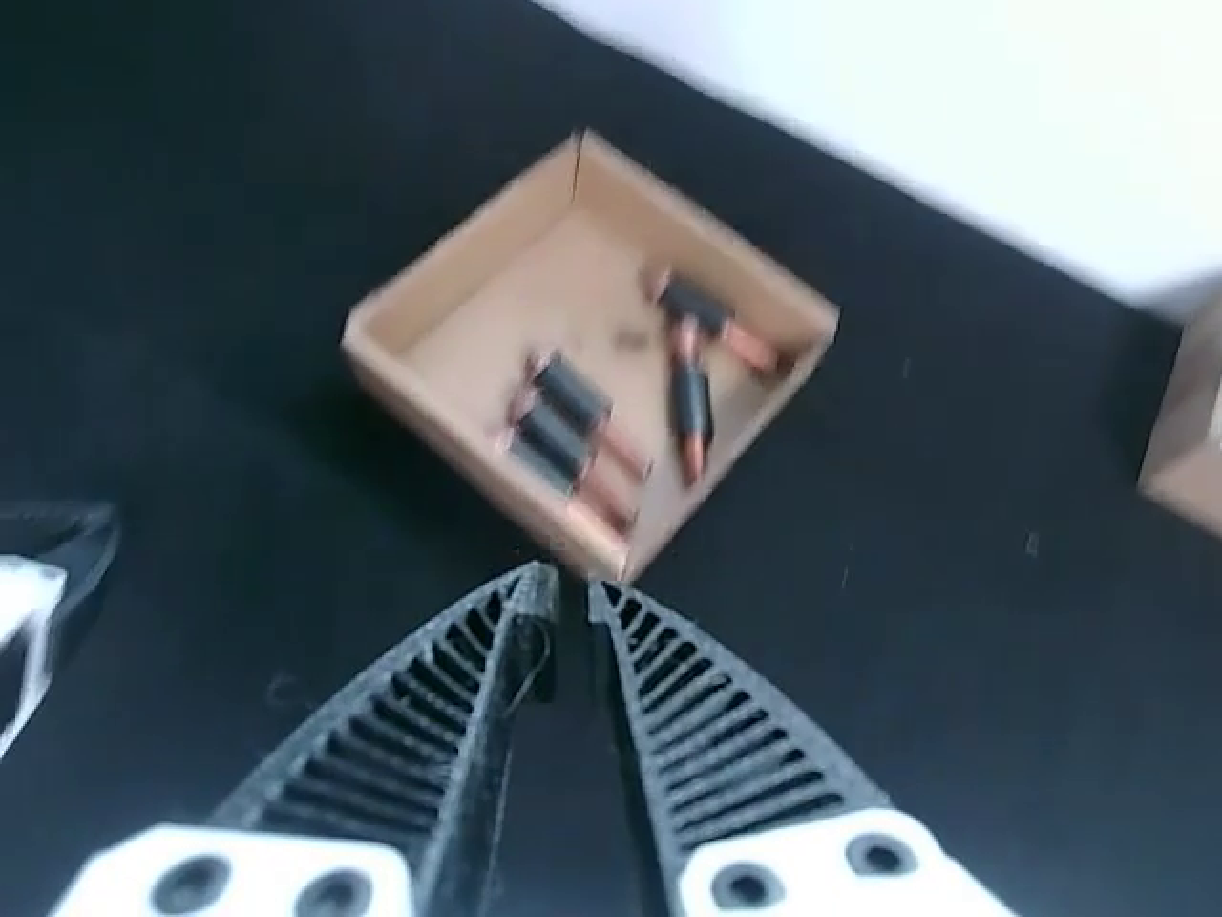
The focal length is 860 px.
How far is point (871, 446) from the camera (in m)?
0.404
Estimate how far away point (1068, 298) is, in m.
0.459
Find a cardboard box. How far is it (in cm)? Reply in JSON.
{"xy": [541, 268], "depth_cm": 42.6}
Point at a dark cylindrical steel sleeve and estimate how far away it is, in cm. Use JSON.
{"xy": [558, 381], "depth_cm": 38.3}
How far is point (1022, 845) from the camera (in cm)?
33.3
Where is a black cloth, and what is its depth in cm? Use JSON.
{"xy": [936, 554], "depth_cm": 38.3}
